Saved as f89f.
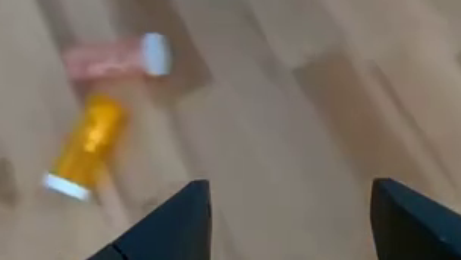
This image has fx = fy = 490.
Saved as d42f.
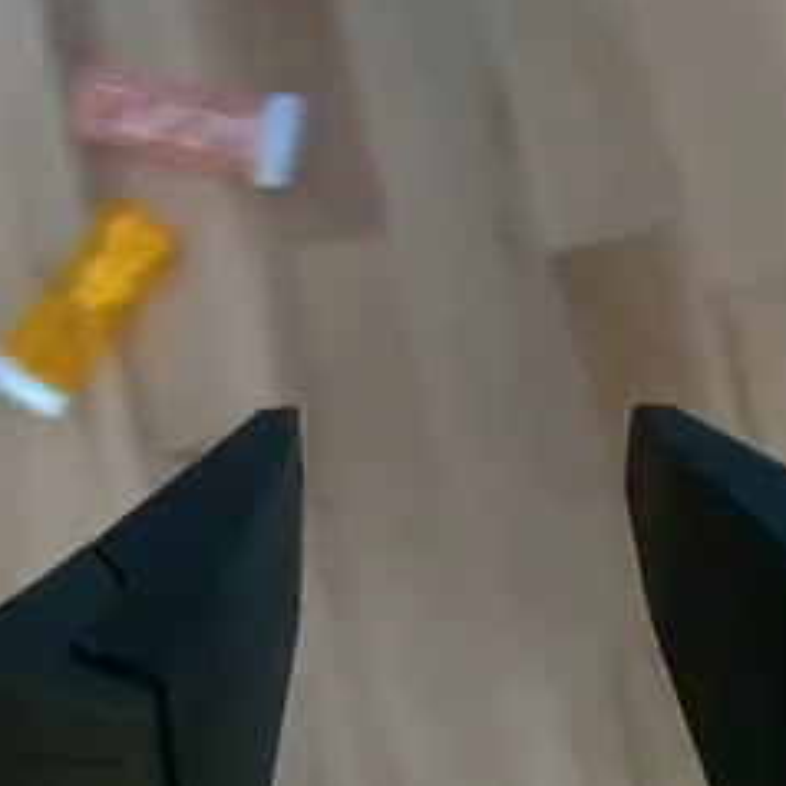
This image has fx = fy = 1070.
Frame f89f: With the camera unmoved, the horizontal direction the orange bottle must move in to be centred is right.
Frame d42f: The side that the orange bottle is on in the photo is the left.
